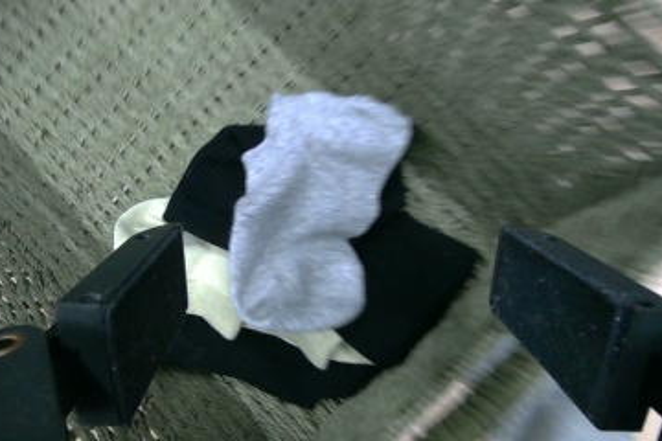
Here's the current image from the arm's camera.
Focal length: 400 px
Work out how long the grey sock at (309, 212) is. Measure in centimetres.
~11.3 cm

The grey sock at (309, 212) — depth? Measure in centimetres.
~18.4 cm

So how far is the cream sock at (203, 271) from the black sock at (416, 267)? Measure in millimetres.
~112 mm

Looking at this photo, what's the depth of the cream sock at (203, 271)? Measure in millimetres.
~215 mm

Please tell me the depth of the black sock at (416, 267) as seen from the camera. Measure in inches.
~7.9 in

